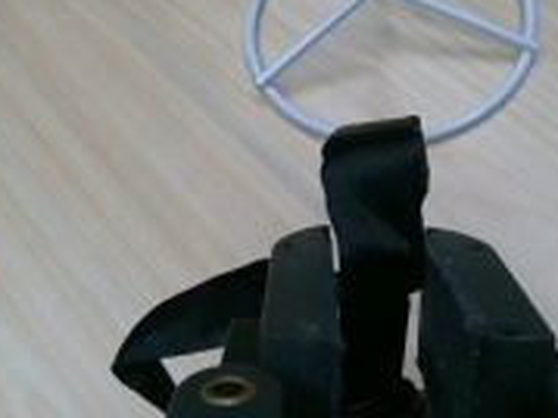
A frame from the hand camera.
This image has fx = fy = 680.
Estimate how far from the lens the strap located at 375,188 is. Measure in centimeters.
9.6 centimeters
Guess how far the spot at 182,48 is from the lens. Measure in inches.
13.4 inches
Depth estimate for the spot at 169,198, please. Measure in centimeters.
30.2 centimeters
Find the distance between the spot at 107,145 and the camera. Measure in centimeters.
32.1 centimeters
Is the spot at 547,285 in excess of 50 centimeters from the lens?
no
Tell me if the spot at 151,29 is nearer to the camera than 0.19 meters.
no
